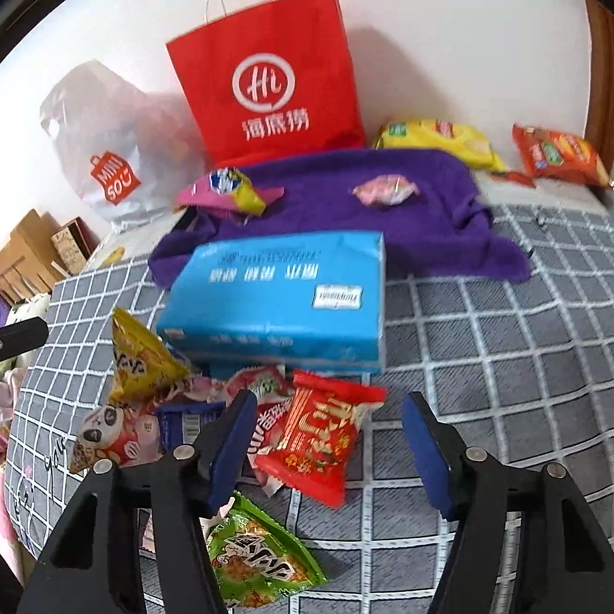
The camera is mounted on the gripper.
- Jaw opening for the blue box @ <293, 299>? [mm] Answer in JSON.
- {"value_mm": 90}
